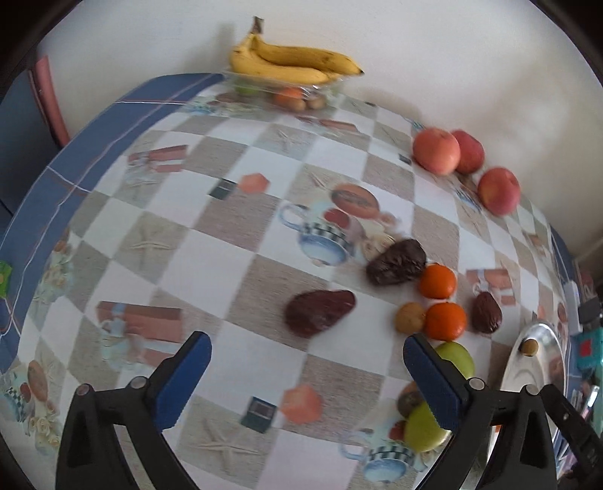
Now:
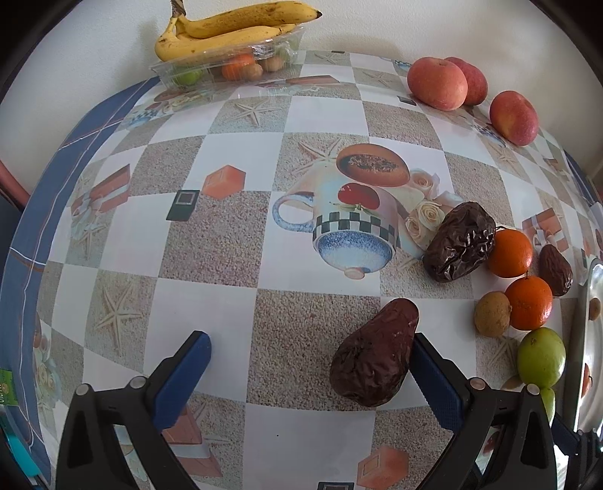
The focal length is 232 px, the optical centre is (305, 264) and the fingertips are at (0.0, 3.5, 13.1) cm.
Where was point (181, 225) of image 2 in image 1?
[217, 201]
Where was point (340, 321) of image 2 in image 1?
[300, 287]
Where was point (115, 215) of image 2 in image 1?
[168, 178]
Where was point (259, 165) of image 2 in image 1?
[279, 180]
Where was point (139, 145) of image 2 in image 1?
[197, 133]
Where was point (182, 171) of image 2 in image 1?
[227, 166]
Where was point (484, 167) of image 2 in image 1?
[446, 222]
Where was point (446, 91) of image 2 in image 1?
[438, 158]
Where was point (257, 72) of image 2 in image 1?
[301, 106]
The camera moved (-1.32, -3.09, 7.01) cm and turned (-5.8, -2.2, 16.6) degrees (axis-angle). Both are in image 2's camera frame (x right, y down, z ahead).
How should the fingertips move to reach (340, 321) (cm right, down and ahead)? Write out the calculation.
In image 1: (300, 287)
Lens distortion: small
With the camera's turn undone = (300, 287) rotated by (5.8, 2.2, -16.6) degrees = (312, 263)
Disparity in y = 263 - 321 = -58 px
Pixels from centre = 263 - 264 = -1 px
Depth = (focal length × move down - pixels from centre × move ahead) / disparity = (232 × (-3.09) - (-1) × 7.01) / (-58) = (-716.88 - (-7.01)) / (-58) = -709.87 / (-58) = 12.2 cm
Right of the camera = (x - centre x) × depth / focal length = (340 - 305) × 12.2 / 232 = 1.8 cm
Down from the camera = (y - centre y) × depth / focal length = (321 - 264) × 12.2 / 232 = 3.0 cm
Offset = (right, down, depth) - fingertips = (1.8, 3.0, 12.2) - (0.0, 3.5, 13.1) = (1.8, -0.5, -0.9) cm
Is that point where the fingertips would close? yes
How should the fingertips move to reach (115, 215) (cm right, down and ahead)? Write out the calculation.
In image 1: (168, 178)
Lens distortion: too large to triangulate
Estimated depth ≈ 14.1 cm
Right of the camera ≈ -15.8 cm
Down from the camera ≈ -4.1 cm
Offset = (right, down, depth) - fingertips = (-15.8, -4.1, 14.1) - (0.0, 3.5, 13.1) = (-15.8, -7.6, 1.0) cm
Is that point where the fingertips would close? no
